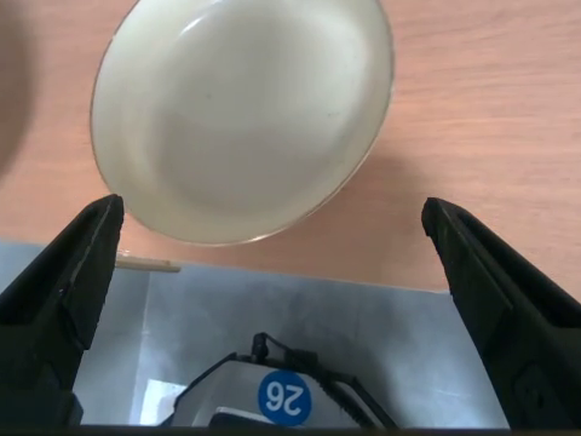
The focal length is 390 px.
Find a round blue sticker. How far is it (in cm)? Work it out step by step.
Pixel: (285, 393)
Edge pixels: (258, 398), (310, 398)
Size in the image = 310 - 258 = 52 px
Actual size ~ 9.9 cm
Distance = focal length * actual size / size in the image = 390 * 9.9 / 52 = 74.2 cm
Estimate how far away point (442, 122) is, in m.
0.179
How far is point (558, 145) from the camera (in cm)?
16.1
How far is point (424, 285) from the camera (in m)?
0.167
